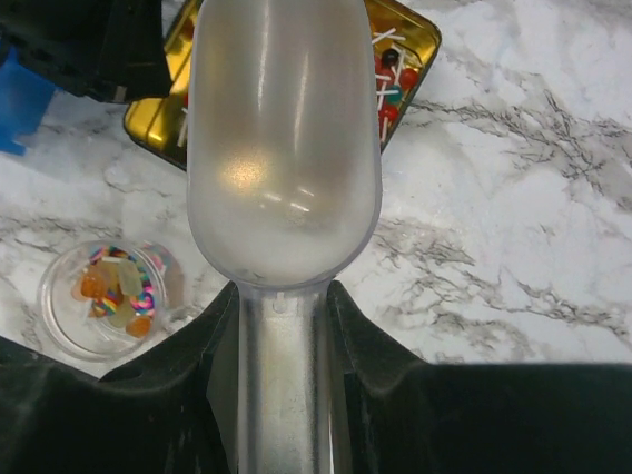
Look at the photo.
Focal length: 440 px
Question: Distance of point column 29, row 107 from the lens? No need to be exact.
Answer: 32 cm.

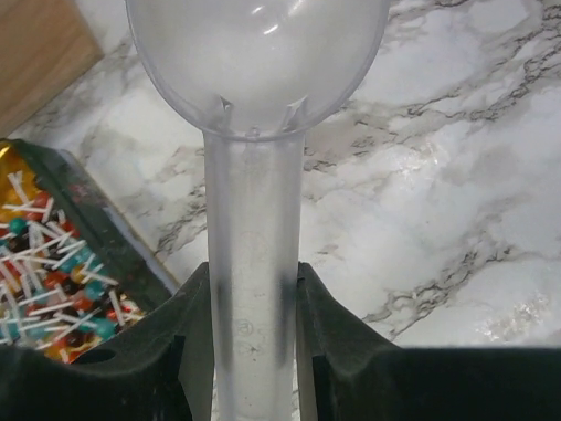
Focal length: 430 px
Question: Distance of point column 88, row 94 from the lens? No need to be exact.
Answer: 34 cm.

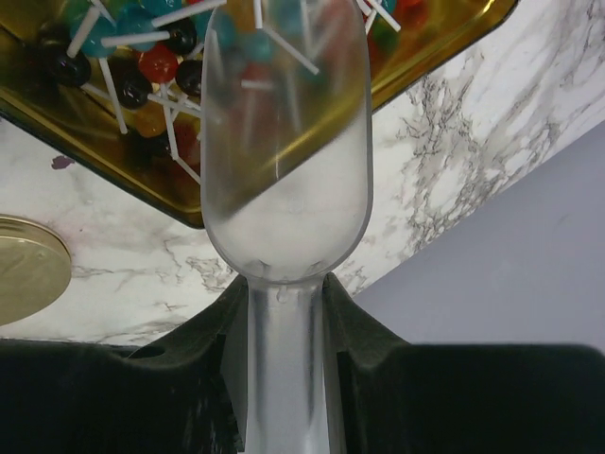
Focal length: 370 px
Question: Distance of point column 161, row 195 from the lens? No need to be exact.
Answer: 14 cm.

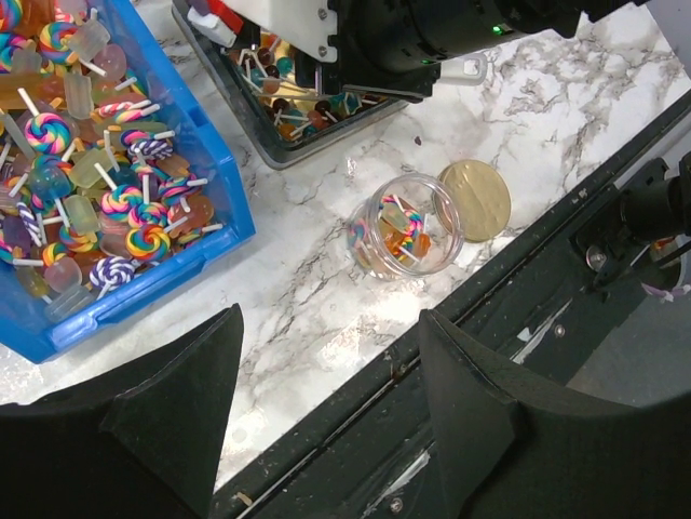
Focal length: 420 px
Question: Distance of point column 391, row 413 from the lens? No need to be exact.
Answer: 37 cm.

